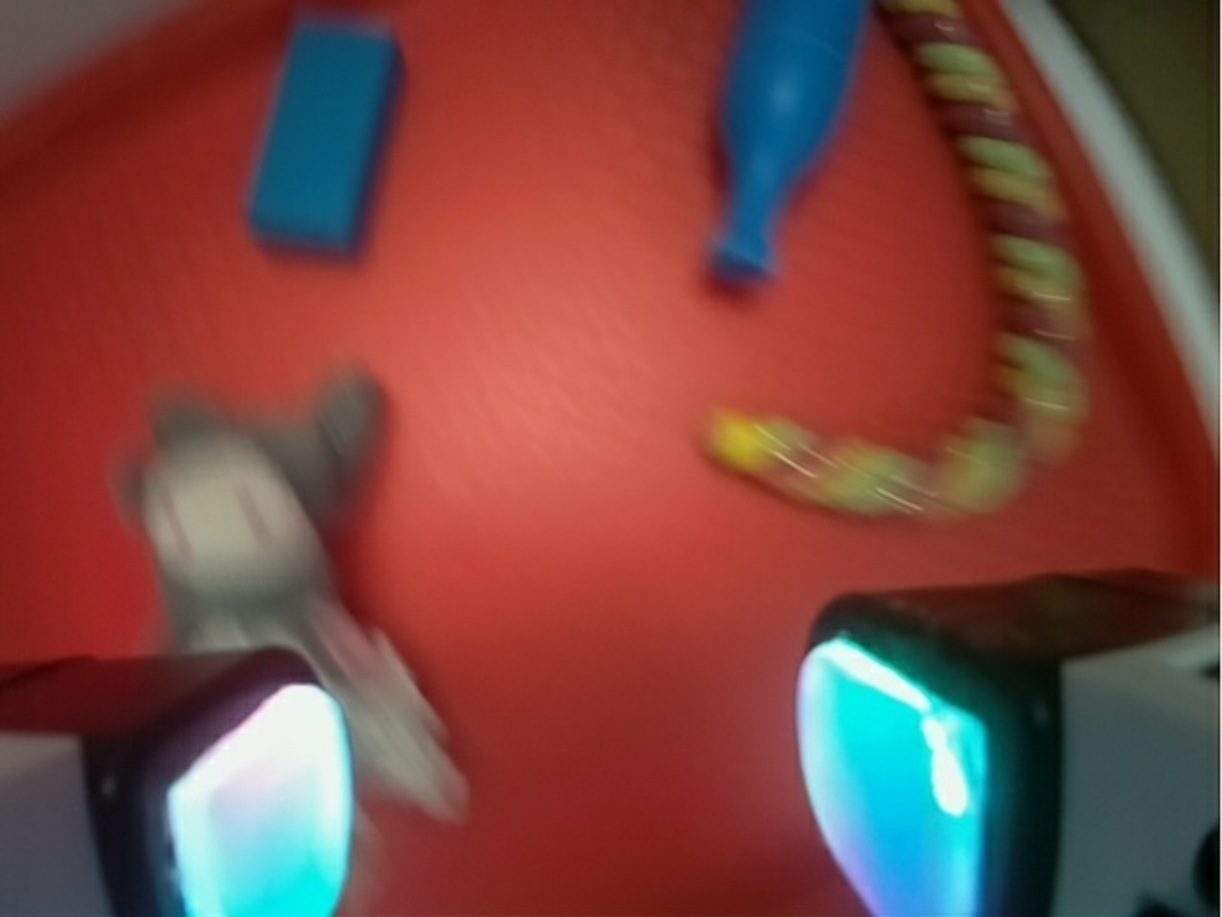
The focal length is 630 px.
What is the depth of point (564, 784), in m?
0.169
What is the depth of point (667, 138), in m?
0.176
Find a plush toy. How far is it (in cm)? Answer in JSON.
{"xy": [235, 497], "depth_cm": 12.7}
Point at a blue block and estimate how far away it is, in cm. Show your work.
Pixel: (340, 77)
Edges: (272, 120), (380, 147)
Apparent size = √((380 - 272)² + (147 - 120)²) = 111 px
Physical size ≈ 2.9 cm
Depth = focal length × physical size / apparent size = 630 × 2.9 / 111 = 16.5 cm
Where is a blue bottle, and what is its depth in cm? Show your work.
Pixel: (799, 46)
Edges: (722, 122), (826, 148)
Apparent size = √((826 - 722)² + (148 - 122)²) = 107 px
Physical size ≈ 2.7 cm
Depth = focal length × physical size / apparent size = 630 × 2.7 / 107 = 15.9 cm
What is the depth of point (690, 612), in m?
0.172
